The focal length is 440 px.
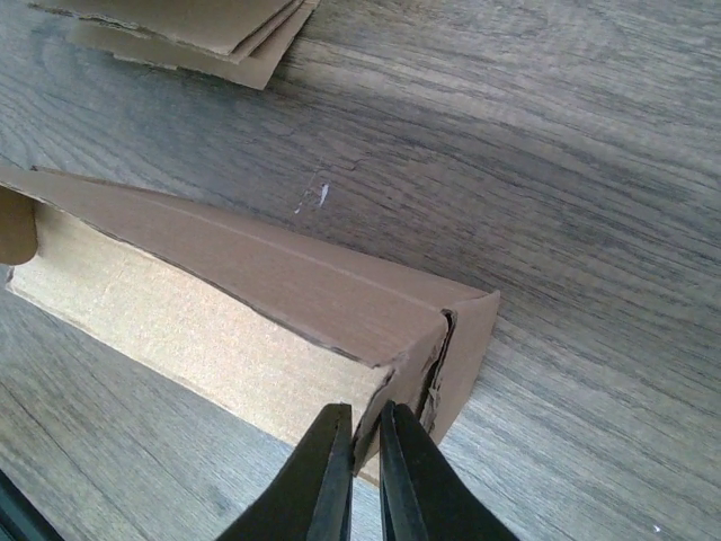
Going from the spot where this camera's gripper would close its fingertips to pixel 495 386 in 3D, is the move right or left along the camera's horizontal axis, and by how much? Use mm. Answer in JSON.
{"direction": "right", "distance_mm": 59}

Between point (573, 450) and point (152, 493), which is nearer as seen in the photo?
point (573, 450)

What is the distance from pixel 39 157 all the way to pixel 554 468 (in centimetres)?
38.3

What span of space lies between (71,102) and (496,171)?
304 mm

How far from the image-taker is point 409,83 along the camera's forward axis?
224mm

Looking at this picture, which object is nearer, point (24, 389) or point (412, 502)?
point (412, 502)

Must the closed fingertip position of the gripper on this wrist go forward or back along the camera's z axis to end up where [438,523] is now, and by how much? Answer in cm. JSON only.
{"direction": "back", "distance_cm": 4.4}

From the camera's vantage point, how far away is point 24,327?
0.306 m

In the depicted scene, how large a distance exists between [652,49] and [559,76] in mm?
37

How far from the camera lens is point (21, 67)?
13.40 inches

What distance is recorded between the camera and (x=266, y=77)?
0.237 m

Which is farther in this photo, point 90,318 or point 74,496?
point 74,496

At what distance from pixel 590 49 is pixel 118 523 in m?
0.356

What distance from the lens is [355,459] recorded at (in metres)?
0.081

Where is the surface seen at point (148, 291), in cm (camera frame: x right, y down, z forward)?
(-7.1, 0.7, 14.7)

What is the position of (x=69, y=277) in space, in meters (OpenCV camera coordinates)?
(-0.106, 0.003, 0.160)

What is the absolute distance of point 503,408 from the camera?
0.191 meters

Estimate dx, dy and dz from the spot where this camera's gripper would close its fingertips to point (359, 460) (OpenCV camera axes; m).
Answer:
(-0.001, 0.002, -0.011)

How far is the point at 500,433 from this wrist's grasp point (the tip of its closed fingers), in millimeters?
118

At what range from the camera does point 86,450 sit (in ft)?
0.895

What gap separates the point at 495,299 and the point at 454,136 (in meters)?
0.082

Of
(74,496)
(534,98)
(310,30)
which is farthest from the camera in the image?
(74,496)

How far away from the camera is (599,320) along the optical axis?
0.181 meters

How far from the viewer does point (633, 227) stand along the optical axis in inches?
7.13

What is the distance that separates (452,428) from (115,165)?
26.7 cm

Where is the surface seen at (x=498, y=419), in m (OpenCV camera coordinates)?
(0.061, 0.065, 0.191)

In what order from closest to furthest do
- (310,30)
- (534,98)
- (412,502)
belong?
(412,502) → (534,98) → (310,30)
